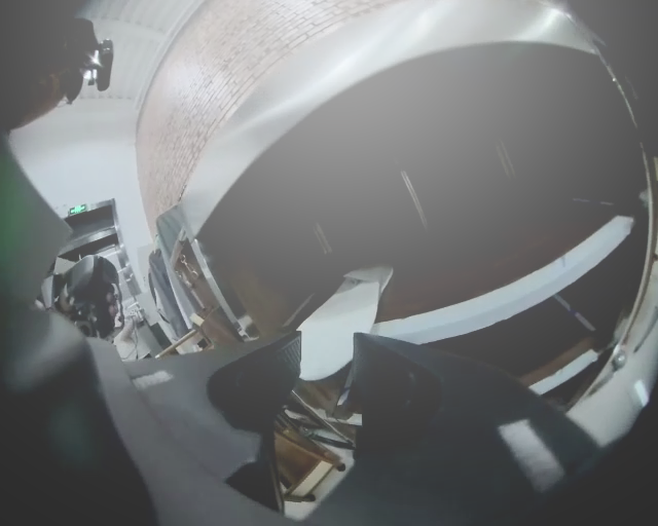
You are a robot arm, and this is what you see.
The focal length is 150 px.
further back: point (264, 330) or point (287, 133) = Point (264, 330).
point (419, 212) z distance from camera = 438 millimeters.
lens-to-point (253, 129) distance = 122 millimeters.
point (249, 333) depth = 237 millimeters.
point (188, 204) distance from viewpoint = 197 millimeters.
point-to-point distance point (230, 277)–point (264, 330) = 110 millimeters.
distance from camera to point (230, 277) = 241 millimeters.
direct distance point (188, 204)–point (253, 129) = 178 millimeters.
